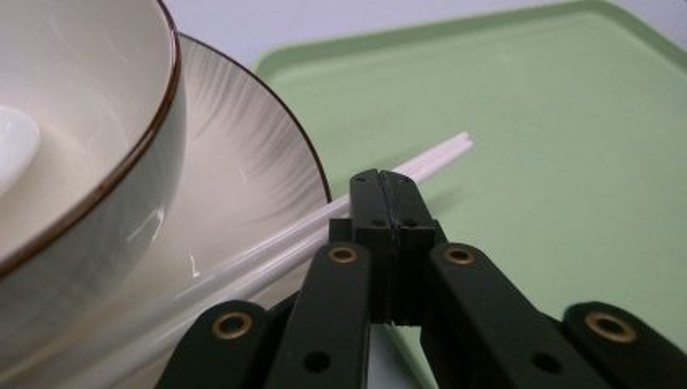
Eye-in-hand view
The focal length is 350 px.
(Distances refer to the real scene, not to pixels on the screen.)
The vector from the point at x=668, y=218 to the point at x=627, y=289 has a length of 7 centimeters.
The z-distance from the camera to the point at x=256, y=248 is 10 centimeters.
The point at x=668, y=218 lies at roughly 20 centimeters from the camera.
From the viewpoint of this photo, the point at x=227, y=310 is 6 centimeters away.
